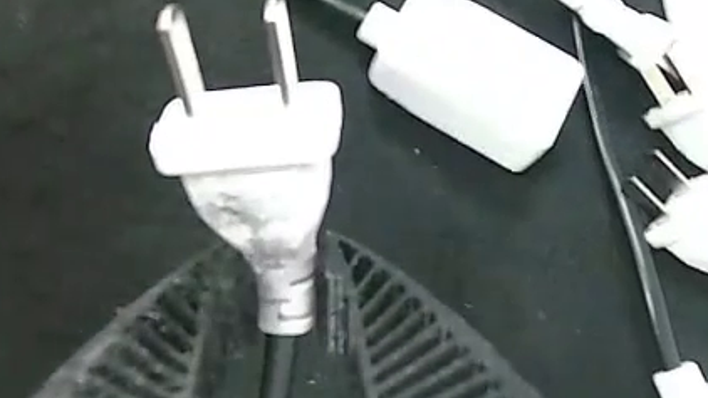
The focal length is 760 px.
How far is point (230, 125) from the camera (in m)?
0.102
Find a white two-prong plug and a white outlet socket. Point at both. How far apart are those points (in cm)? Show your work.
White two-prong plug: pixel (247, 143), depth ≈ 10.1 cm
White outlet socket: pixel (468, 74), depth ≈ 19.0 cm
Offset across the image ≈ 4.8 cm
Depth offset = 19.0 − 10.1 = 8.9 cm
Straight-line distance = √(offset across the image² + depth offset²) = √(4.8² + 8.9²) = 10.1 cm
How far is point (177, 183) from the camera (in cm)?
18.7
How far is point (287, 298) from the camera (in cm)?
12.2
